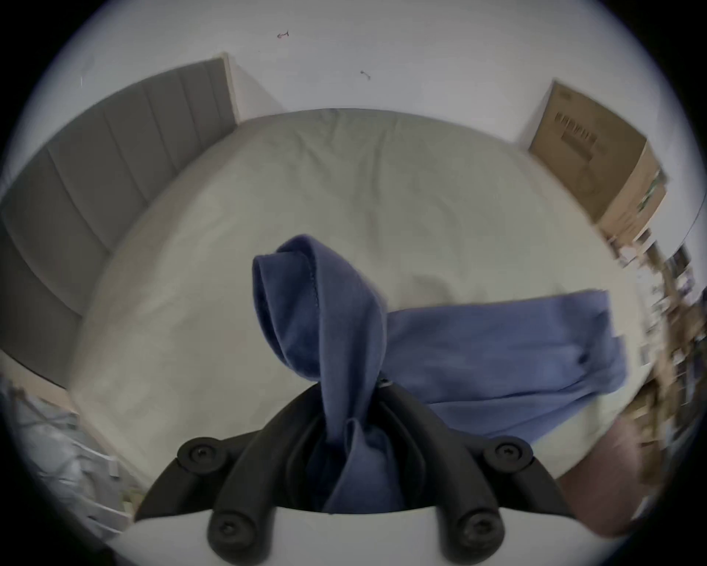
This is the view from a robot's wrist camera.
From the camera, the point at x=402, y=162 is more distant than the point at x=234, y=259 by 0.132 meters.
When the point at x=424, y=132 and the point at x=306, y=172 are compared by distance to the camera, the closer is the point at x=306, y=172.
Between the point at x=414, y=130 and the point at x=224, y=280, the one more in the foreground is the point at x=224, y=280.
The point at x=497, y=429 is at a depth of 0.133 meters.
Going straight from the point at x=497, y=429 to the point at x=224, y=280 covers 0.335 meters.
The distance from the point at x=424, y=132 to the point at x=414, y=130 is 0.032 meters.
